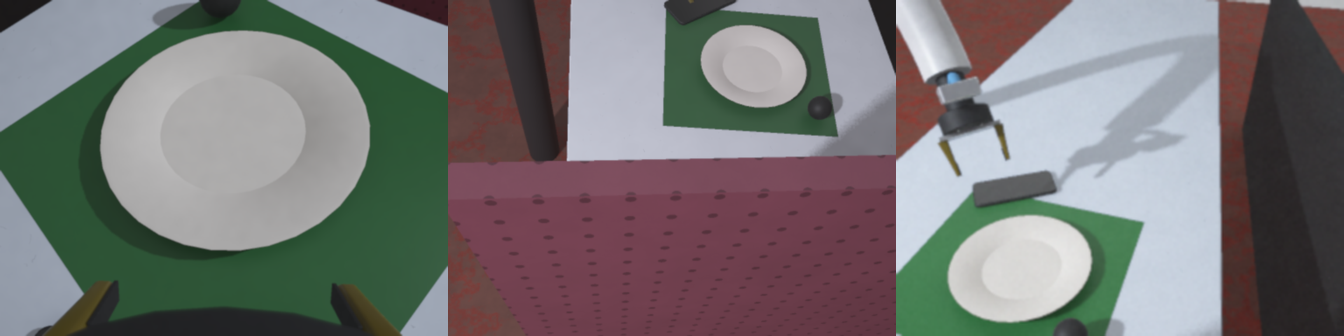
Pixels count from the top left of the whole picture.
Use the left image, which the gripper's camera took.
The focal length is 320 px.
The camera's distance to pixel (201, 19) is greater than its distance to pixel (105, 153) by 9.1 centimeters.
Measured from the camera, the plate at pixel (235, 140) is 24.4 centimeters away.
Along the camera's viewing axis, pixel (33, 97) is 29.2 centimeters out.
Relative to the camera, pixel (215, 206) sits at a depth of 21.3 centimeters.
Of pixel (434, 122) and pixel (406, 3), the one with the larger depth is pixel (406, 3).
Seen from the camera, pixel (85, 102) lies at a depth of 28.3 centimeters.
